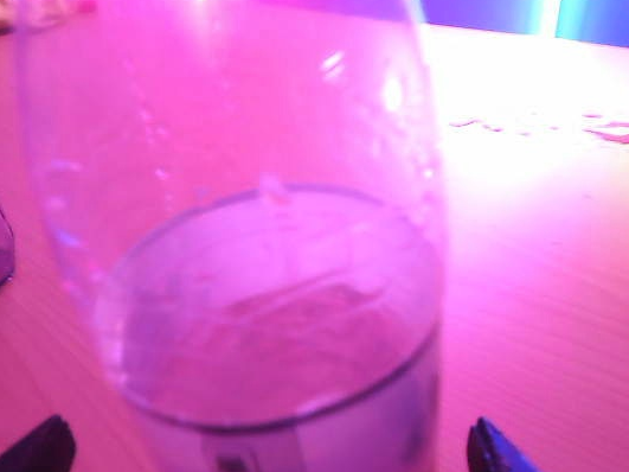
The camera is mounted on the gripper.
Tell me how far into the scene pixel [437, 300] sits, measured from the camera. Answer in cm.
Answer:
27.2 centimeters
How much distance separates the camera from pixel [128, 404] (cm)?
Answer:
23.4 centimeters
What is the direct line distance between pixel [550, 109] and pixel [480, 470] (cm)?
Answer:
40.1 centimeters
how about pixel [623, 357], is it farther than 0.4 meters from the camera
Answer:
Nope
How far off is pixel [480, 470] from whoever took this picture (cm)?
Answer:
9.5 centimeters
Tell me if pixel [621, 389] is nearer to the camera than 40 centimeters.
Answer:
Yep
